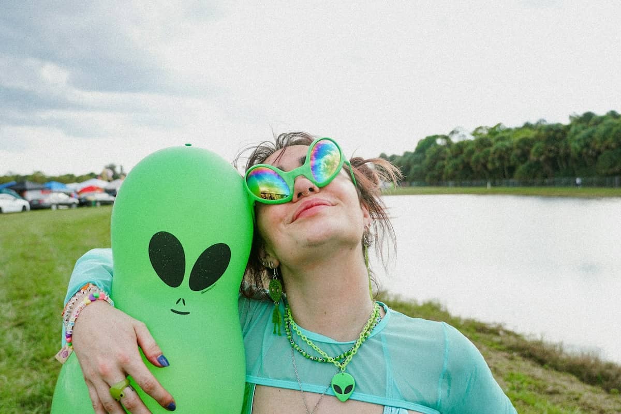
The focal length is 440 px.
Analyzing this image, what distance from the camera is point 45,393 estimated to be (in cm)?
336

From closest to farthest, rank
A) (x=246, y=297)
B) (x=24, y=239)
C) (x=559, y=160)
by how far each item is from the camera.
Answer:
(x=246, y=297) < (x=24, y=239) < (x=559, y=160)

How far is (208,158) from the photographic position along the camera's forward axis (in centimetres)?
171

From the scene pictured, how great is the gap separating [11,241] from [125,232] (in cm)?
1244

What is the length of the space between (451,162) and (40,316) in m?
76.0

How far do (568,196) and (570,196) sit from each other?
730mm

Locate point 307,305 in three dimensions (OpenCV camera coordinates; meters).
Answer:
(-0.01, 0.42, 1.88)

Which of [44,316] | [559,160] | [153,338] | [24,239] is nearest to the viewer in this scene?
[153,338]

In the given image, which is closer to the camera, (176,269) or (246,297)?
(176,269)

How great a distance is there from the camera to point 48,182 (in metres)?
59.1

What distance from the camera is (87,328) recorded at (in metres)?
1.39

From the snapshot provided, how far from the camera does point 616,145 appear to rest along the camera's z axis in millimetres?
39969

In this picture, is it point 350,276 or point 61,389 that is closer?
point 61,389

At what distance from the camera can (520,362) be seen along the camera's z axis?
4938 mm

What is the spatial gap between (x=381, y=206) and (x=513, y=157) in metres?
58.3

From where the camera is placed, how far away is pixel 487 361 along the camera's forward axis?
4789 millimetres

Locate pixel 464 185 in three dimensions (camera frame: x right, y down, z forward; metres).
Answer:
(24.87, -3.46, 71.38)

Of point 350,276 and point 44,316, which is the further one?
point 44,316

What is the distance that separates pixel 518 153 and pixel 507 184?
4.81 meters

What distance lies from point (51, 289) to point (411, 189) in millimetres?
71201

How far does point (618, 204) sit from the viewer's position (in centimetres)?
2611

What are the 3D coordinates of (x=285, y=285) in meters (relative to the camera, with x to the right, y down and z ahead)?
(-0.12, 0.37, 2.08)

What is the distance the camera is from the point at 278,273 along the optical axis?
2.16 metres
